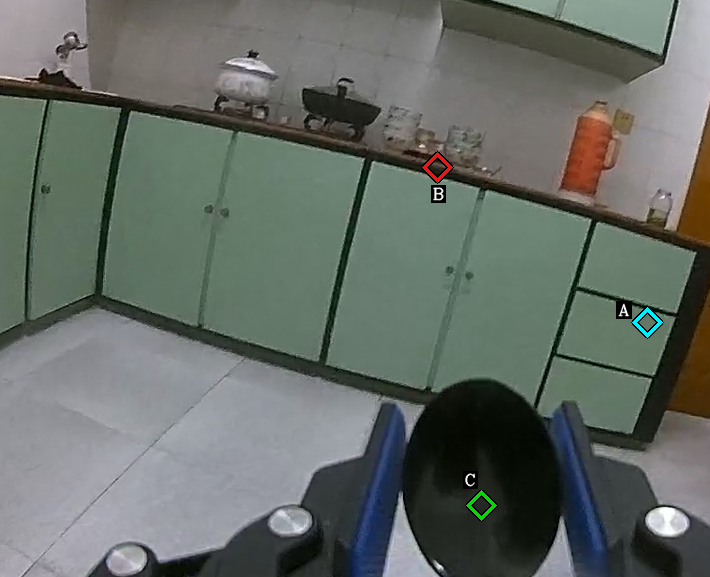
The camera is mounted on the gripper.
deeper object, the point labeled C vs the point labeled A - The point labeled A.
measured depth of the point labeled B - 1.67 m.
